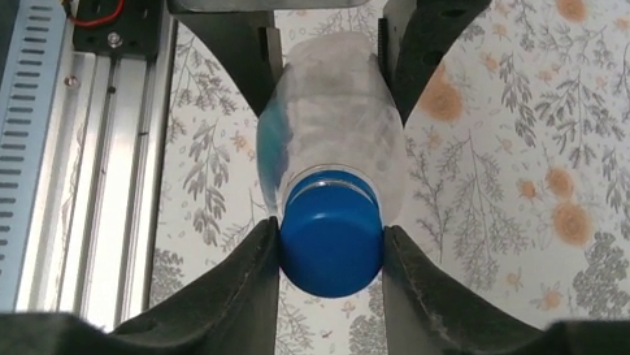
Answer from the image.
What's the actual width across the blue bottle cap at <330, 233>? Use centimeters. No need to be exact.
About 3 cm across.

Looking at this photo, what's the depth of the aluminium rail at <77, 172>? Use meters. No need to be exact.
0.41 m, roughly.

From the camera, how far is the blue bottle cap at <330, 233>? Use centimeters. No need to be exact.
Close to 14 cm.

